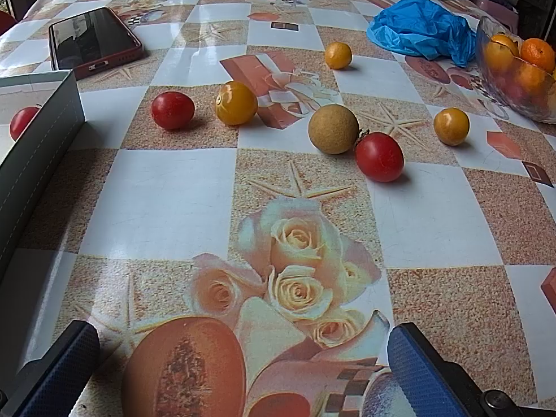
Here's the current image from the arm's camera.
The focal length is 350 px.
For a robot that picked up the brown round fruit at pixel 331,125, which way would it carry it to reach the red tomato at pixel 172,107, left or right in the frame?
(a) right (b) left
b
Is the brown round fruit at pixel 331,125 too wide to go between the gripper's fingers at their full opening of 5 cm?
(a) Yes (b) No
b
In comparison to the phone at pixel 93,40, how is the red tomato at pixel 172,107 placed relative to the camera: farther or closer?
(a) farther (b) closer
b
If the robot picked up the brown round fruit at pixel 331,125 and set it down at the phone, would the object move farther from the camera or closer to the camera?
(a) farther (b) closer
a
